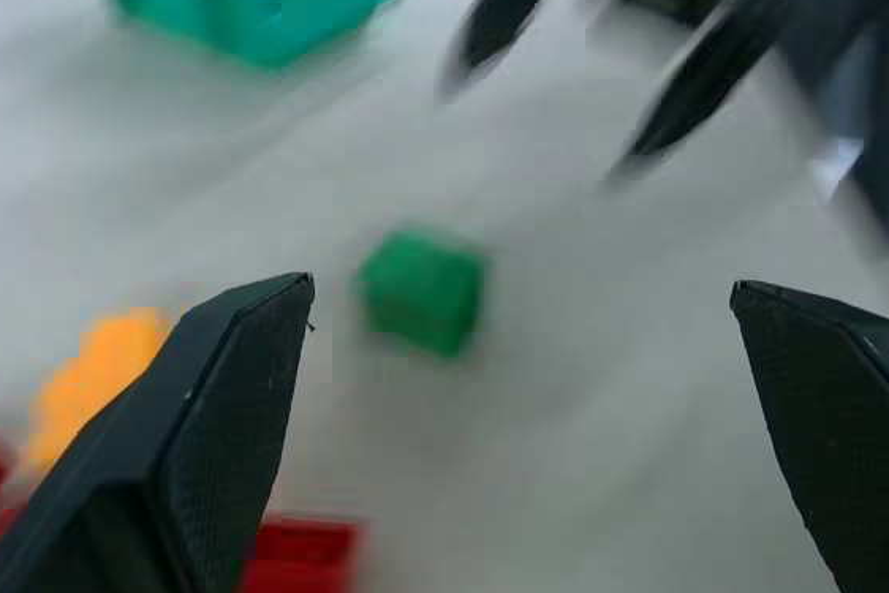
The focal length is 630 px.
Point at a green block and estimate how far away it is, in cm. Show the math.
Pixel: (424, 293)
Opposite edges: (362, 265), (480, 311)
Size in pixels = √((480 − 362)² + (311 − 265)²) = 127 px
Physical size ≈ 4.7 cm
Distance from the camera = focal length × physical size / size in pixels = 630 × 4.7 / 127 = 23.3 cm
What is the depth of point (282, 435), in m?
0.087
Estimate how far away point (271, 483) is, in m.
0.083
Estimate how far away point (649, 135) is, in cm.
17.8
